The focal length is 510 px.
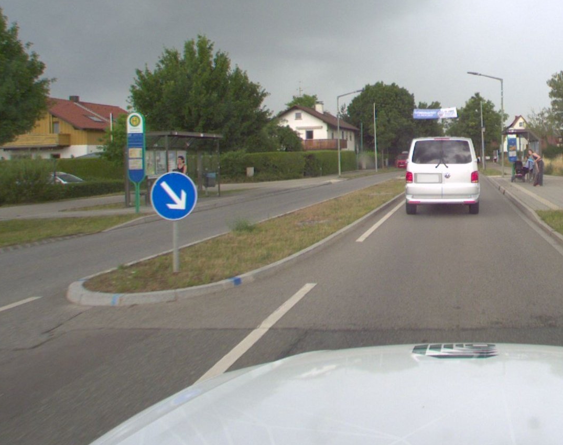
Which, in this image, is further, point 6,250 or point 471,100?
point 471,100

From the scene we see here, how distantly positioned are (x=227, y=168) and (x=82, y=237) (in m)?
25.0

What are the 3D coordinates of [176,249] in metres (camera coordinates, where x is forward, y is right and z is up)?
(10.04, -1.63, -0.41)

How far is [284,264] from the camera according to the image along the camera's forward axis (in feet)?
24.2

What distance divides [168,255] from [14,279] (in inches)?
70.5

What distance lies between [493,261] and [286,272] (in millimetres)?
2783

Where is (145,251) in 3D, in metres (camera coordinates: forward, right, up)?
(10.01, -2.11, -0.43)

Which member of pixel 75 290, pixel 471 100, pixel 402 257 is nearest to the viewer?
pixel 75 290

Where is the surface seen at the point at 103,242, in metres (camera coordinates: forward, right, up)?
(11.92, -3.25, -0.32)

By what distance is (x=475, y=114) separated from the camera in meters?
50.2

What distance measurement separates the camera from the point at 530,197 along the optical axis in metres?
14.6

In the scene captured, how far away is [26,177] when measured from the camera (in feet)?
79.9

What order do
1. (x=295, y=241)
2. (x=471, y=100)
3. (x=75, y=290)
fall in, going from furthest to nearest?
(x=471, y=100) > (x=295, y=241) > (x=75, y=290)

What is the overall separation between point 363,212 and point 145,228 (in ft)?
17.5

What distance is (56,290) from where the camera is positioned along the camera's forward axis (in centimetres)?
737

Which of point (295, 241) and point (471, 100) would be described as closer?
point (295, 241)

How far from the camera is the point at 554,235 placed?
8064 millimetres

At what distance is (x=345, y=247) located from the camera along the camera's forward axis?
342 inches

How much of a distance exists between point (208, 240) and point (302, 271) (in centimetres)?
302

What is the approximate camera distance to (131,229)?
46.4 ft

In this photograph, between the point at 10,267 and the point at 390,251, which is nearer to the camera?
the point at 390,251

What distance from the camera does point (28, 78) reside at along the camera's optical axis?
15.4 m

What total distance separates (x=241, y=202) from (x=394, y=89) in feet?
198
